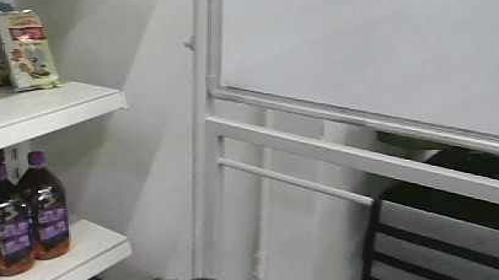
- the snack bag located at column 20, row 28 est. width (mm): 86
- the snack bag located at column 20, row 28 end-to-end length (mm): 152
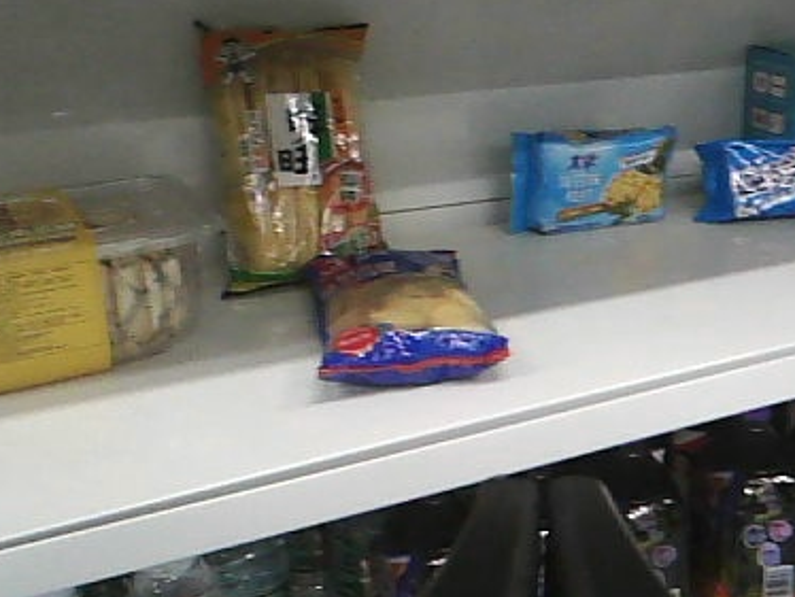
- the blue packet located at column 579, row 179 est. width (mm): 86
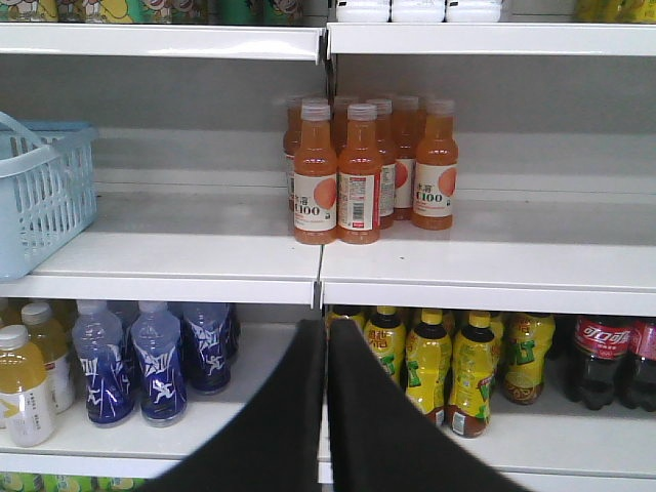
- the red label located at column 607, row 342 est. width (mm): 53
